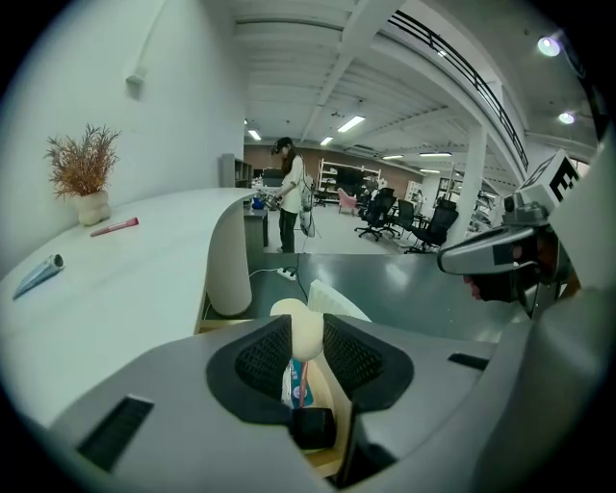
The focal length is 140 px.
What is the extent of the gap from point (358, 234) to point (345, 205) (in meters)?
2.070

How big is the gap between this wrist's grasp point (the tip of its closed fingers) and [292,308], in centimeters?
1.9

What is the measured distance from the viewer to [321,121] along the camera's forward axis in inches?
140.36

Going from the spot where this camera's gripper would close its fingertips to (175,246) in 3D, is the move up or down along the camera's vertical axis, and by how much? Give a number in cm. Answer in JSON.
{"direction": "up", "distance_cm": 4.9}

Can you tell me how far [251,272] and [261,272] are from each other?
0.096 m

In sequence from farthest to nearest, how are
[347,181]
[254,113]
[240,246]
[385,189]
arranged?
[347,181]
[254,113]
[385,189]
[240,246]

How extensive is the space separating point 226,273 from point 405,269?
1.915m

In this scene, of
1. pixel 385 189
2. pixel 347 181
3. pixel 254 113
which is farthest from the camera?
pixel 347 181

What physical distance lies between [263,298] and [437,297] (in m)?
1.672

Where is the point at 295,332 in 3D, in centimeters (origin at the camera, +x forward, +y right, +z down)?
(10.1, -0.8, 6.8)

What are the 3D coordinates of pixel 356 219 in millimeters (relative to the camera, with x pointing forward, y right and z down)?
(4565, 1665, -786)

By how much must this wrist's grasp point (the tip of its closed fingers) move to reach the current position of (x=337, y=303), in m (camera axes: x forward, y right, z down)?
(0.081, 0.036, 0.031)

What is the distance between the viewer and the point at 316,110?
268.7 centimetres

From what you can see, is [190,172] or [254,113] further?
[254,113]

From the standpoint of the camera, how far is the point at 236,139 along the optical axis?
1.590 meters

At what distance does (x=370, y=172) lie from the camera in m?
5.504

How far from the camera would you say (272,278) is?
4.097 ft

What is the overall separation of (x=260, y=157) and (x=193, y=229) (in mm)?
6806

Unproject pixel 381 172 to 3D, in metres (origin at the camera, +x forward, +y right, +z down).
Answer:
(5.545, 3.302, -3.056)

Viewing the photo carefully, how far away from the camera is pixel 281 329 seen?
0.088m

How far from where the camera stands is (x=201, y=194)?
542 millimetres

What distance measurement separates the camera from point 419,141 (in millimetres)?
3408

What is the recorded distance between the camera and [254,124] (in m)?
3.928

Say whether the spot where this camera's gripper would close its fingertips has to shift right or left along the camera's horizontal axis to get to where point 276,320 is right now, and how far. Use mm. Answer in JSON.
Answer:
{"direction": "left", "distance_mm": 27}

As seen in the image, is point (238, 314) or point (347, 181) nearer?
point (238, 314)

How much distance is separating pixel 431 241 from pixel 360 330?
325.2 cm

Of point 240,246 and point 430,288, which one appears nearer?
point 240,246
